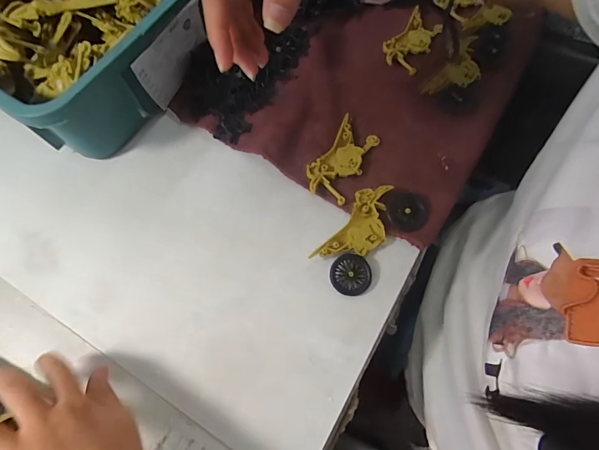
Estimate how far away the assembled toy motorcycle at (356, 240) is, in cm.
35.1
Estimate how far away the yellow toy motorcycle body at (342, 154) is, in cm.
38.4
